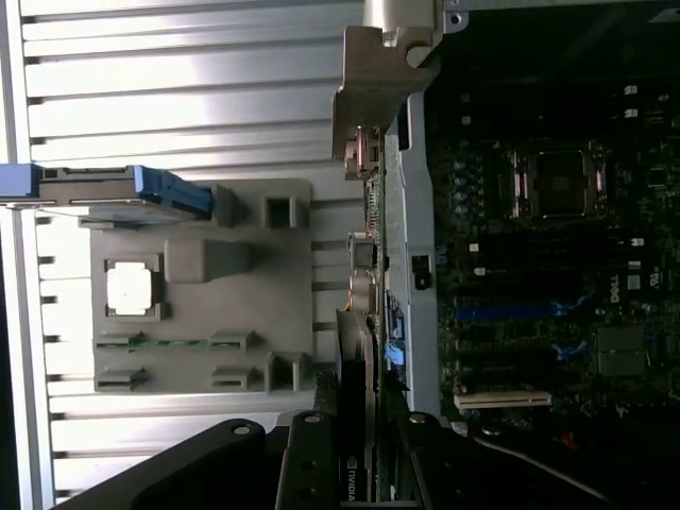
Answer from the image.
The depth of the surface at (274, 179) is 0.409m.
Going straight from the surface at (274, 179) to the surface at (327, 417) covers 0.329m.
Of the surface at (376, 421) and the surface at (15, 225), the camera is farther from the surface at (15, 225).
The photo places the surface at (327, 417) at a depth of 0.109m.
Between the surface at (272, 147) and the surface at (539, 300), the distance is 0.294m.
From where the picture was taken, the surface at (272, 147) is about 0.412m away.
